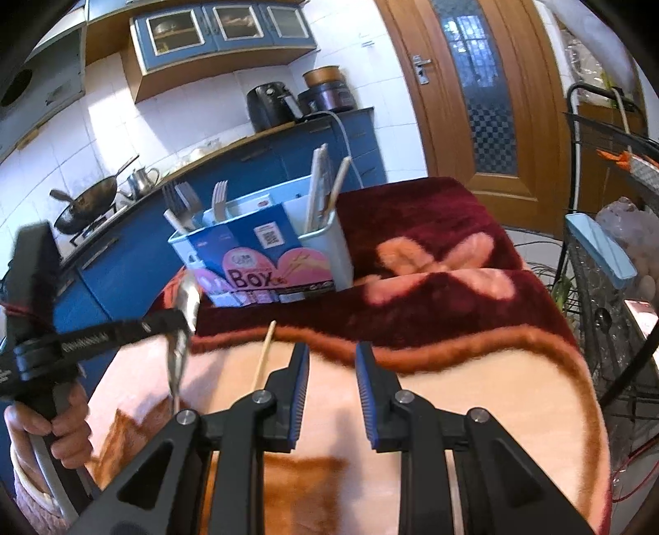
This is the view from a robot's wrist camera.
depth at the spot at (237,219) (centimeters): 21
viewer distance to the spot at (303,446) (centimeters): 14
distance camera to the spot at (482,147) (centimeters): 102
